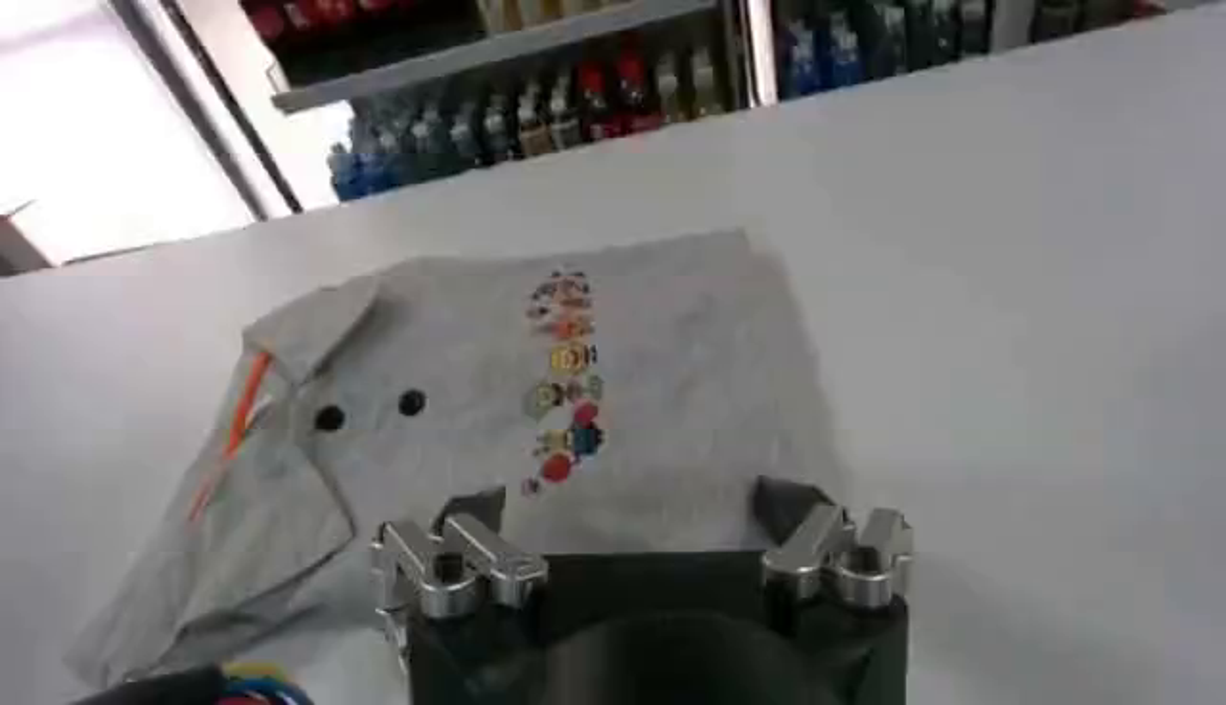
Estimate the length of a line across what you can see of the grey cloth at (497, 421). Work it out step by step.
Physical size ≈ 32.5 cm
Edge pixels: (181, 489), (807, 356)
Apparent size = √((807 − 181)² + (489 − 356)²) = 640 px
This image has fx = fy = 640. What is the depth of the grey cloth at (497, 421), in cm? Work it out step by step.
Distance = focal length × physical size ÷ apparent size = 640 × 32.5 ÷ 640 = 32.5 cm
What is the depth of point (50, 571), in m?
0.308
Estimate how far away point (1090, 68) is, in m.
0.433
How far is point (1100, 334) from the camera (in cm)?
26.7
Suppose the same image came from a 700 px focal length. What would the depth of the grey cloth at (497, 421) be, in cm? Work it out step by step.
Distance = focal length × physical size ÷ apparent size = 700 × 32.5 ÷ 640 = 35.5 cm
